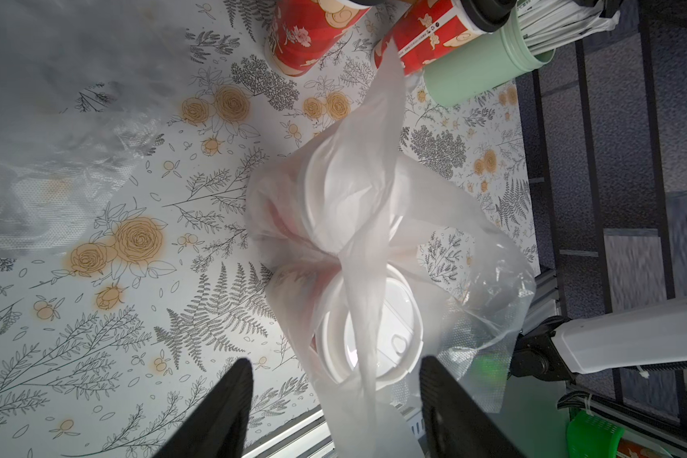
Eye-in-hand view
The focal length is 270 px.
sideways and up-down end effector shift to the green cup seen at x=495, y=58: 9.0 inches right, 4.0 inches up.
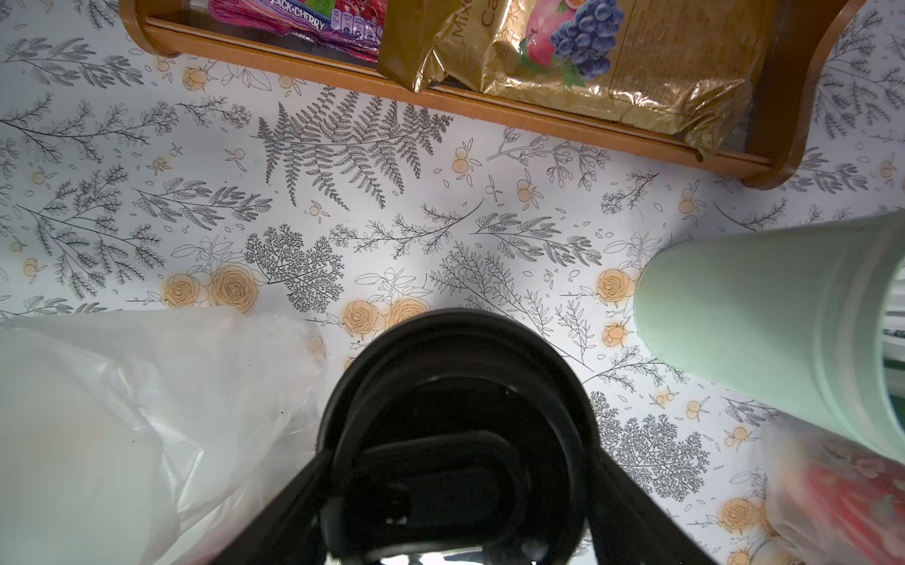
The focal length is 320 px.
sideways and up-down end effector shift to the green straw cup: 6.0 inches right, 0.2 inches up.
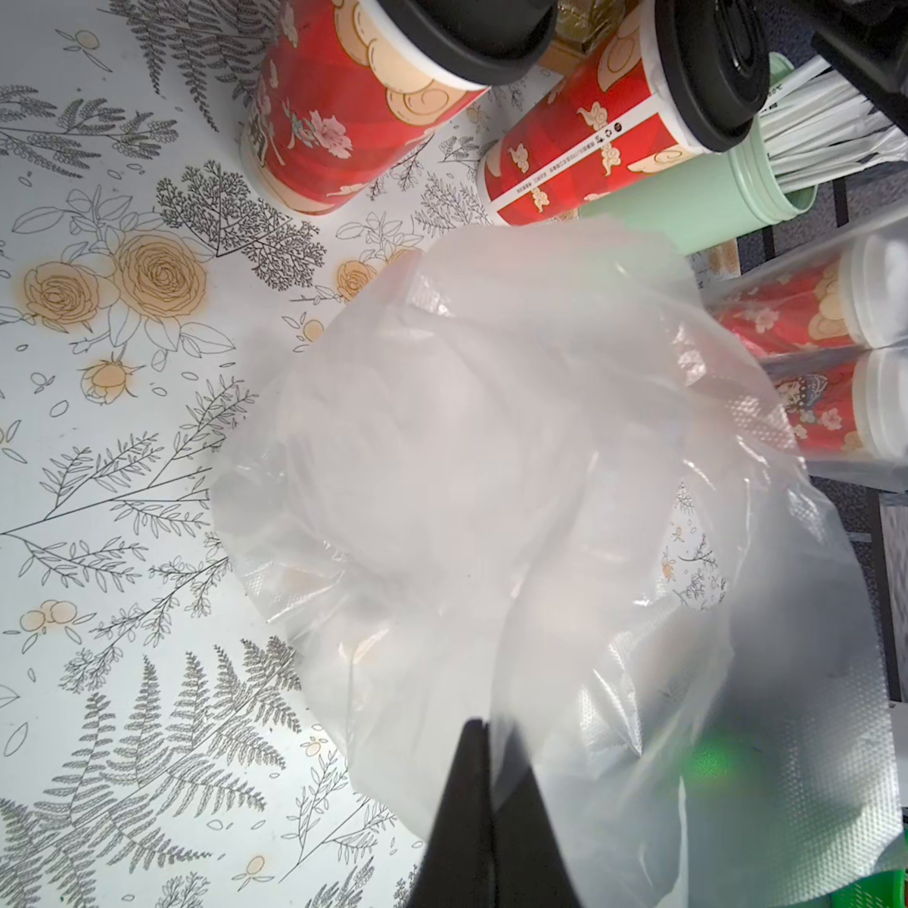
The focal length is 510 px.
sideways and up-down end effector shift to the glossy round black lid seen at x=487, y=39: 0.1 inches right, 5.0 inches up.
